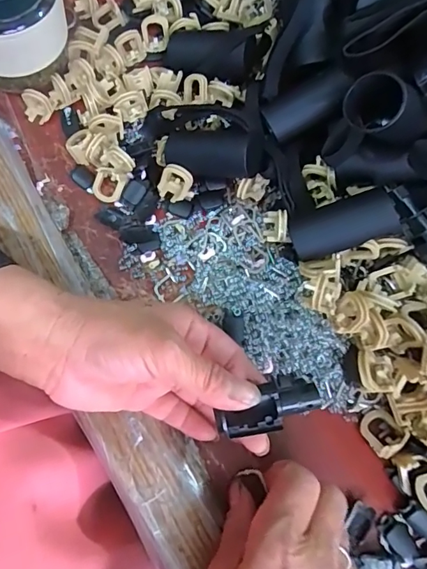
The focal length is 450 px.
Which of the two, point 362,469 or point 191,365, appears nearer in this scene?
point 191,365

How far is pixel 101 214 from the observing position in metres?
0.309

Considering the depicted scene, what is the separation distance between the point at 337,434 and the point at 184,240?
15.6 centimetres

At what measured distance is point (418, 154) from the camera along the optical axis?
27.6cm

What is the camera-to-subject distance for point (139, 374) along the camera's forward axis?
0.217 m

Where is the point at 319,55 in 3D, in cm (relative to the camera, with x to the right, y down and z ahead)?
(6.8, -15.5, 29.7)

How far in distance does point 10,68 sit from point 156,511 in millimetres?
298

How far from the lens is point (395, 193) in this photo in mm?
302

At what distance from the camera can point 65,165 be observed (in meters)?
0.312

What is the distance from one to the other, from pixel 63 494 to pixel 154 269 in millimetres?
146

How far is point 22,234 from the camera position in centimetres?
28.2

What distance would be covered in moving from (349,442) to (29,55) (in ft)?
1.074

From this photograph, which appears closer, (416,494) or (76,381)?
(76,381)

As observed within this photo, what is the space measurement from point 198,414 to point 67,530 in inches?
3.80

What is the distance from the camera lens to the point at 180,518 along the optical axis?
0.893 ft

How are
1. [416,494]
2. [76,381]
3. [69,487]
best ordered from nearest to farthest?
1. [76,381]
2. [69,487]
3. [416,494]

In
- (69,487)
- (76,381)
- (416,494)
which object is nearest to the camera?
(76,381)

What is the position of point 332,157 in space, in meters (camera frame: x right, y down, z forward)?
(0.074, -0.086, 0.302)

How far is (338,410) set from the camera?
0.312 meters

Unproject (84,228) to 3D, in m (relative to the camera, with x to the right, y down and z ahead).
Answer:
(-0.095, -0.042, 0.306)

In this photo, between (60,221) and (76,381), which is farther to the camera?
(60,221)

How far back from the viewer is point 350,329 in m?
0.297

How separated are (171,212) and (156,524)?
0.632 feet
